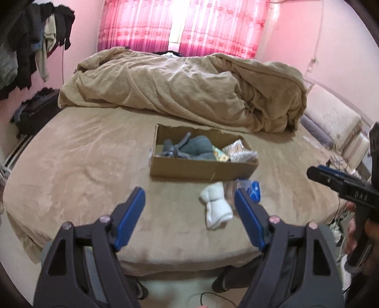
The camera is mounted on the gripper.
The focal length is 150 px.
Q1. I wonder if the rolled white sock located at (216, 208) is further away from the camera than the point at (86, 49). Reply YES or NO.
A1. NO

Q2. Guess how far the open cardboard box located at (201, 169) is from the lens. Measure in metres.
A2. 0.316m

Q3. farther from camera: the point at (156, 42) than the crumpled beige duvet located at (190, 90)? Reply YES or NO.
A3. YES

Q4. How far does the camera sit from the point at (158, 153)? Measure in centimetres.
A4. 37.6cm

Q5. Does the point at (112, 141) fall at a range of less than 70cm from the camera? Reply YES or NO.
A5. YES

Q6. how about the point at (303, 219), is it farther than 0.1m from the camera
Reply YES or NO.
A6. YES

